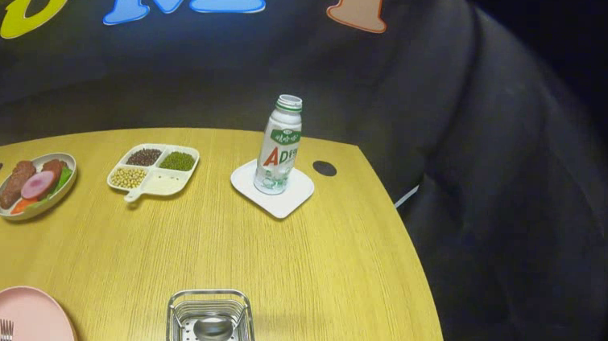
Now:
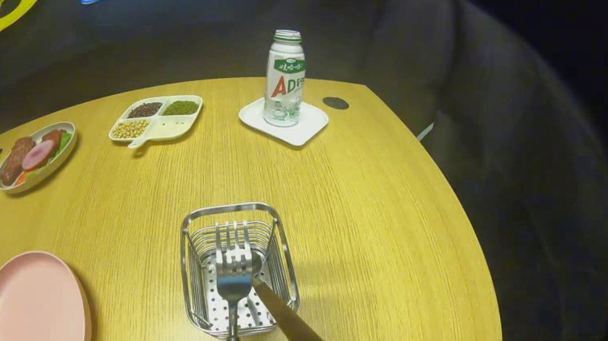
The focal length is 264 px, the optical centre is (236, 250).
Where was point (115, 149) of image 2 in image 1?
[112, 195]
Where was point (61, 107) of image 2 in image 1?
[65, 132]
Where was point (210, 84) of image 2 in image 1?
[209, 135]
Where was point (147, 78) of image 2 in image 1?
[151, 117]
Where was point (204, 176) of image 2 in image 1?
[192, 239]
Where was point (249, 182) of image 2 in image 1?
[231, 251]
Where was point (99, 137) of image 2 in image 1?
[97, 179]
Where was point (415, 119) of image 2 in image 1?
[400, 183]
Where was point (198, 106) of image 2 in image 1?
[194, 162]
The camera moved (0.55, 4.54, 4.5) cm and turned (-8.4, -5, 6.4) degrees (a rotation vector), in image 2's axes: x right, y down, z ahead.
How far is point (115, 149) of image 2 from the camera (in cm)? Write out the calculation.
In image 1: (112, 195)
Lens distortion: too large to triangulate
Estimated depth ≈ 40.0 cm
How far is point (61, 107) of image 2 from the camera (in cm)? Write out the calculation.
In image 1: (65, 132)
Lens distortion: too large to triangulate
Estimated depth ≈ 51.9 cm
